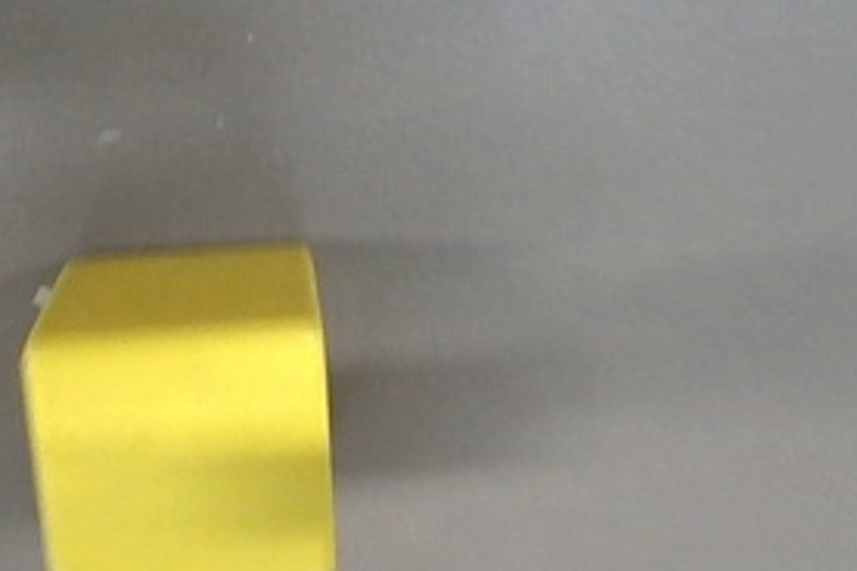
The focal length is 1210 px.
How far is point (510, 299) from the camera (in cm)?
24.8
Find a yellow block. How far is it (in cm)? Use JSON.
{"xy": [169, 364], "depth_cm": 20.4}
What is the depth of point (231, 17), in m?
0.23
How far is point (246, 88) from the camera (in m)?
0.24
